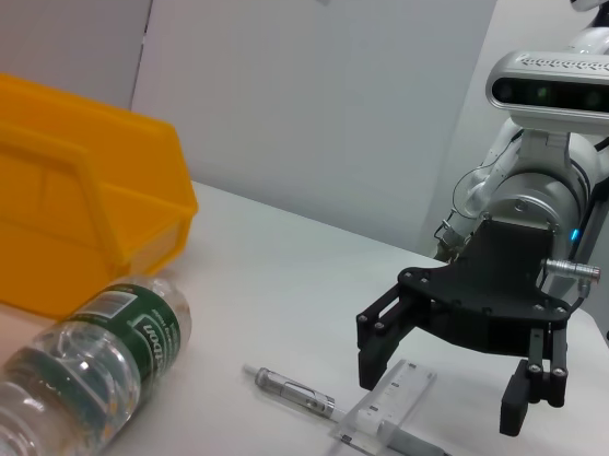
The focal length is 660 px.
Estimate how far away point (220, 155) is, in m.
0.855
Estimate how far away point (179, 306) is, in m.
0.390
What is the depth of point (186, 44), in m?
0.827
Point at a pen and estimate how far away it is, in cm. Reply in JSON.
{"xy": [317, 401], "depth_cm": 41.4}
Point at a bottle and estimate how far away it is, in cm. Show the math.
Location: (73, 385)
Endpoints: (47, 330), (130, 414)
Apparent size = sqrt((130 - 47)**2 + (414 - 330)**2) = 118 px
Real size ~ 5.7 cm
Depth = focal length * real size / apparent size = 660 * 5.7 / 118 = 31.9 cm
